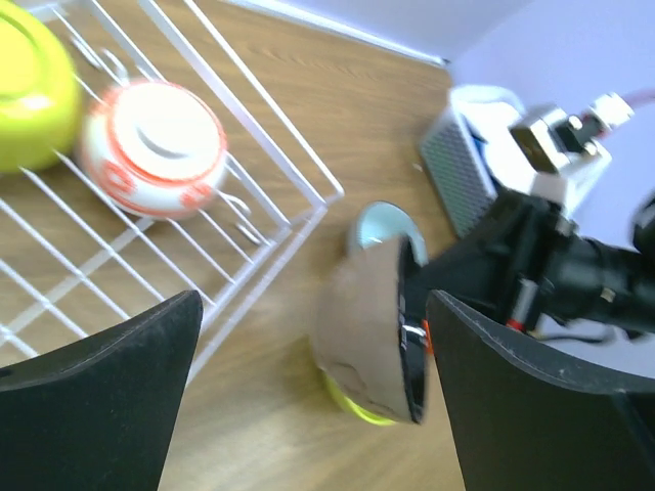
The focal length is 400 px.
Between pixel (159, 373) and pixel (241, 261), the one closer to the camera is pixel (159, 373).
From the camera's viewpoint, the farther of pixel (169, 386) and pixel (498, 167) is pixel (498, 167).
From the viewpoint of this photo, pixel (136, 171) is 28 centimetres away.
From where the picture was taken, pixel (637, 237) is about 26 centimetres away.
The distance between the lens and pixel (353, 236) is 44 centimetres.
In the real scene, pixel (169, 386) and pixel (159, 373) are separated by 1 centimetre, point to point.
The distance of pixel (136, 171) from pixel (498, 167) is about 48 centimetres.
